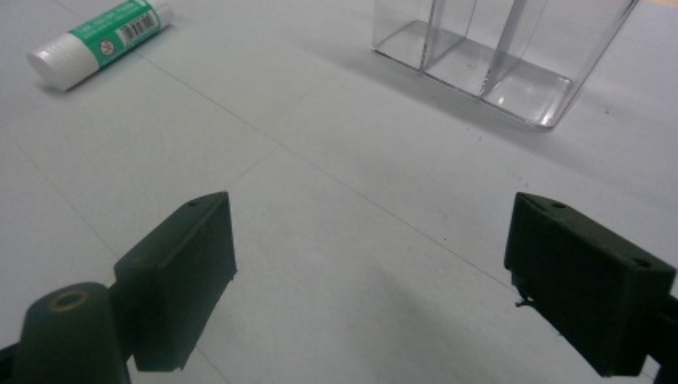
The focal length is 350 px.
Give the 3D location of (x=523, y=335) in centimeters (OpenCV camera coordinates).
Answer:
(7.0, 5.4, 13.0)

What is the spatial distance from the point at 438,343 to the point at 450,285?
0.024 metres

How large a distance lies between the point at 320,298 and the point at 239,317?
0.107 feet

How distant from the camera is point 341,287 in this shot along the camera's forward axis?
14.2cm

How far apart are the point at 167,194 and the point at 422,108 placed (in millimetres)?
148

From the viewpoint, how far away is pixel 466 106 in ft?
0.677

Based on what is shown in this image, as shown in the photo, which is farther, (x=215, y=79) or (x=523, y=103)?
(x=215, y=79)

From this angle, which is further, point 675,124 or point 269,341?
point 675,124

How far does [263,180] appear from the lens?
0.176 m

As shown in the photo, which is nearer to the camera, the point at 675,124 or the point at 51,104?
the point at 675,124

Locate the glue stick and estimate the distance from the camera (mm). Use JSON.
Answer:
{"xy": [99, 42], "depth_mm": 219}

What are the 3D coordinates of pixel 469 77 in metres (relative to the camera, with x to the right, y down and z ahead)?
(0.084, -0.073, 0.223)

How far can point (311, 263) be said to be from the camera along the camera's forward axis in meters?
0.149

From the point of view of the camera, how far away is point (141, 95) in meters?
0.219

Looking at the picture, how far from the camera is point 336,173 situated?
177mm

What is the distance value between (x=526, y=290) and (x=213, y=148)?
0.162 m

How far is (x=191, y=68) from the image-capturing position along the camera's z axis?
0.770 feet

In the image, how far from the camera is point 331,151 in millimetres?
187
